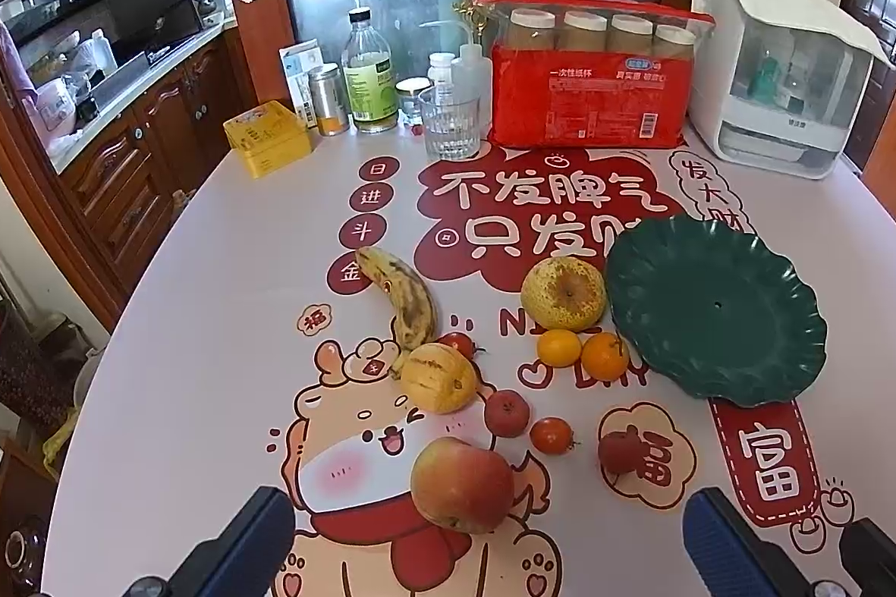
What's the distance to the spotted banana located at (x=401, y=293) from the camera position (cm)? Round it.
40
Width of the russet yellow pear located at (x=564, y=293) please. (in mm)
72
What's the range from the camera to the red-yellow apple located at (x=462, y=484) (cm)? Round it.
27
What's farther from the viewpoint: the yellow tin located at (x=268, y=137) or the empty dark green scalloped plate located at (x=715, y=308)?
yellow tin
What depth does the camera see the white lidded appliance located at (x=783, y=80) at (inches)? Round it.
19
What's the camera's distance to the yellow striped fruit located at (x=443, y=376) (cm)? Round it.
33
